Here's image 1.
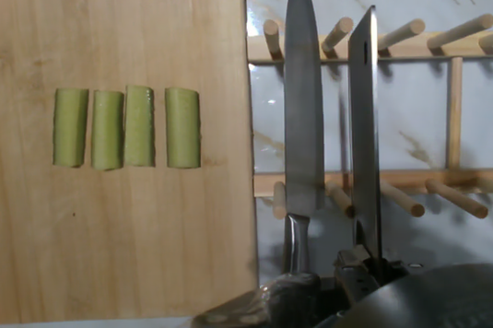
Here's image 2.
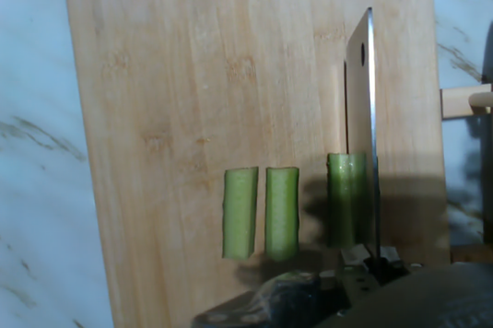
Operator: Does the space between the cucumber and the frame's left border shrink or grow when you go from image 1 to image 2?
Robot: grow
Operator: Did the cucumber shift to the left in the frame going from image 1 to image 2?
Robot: no
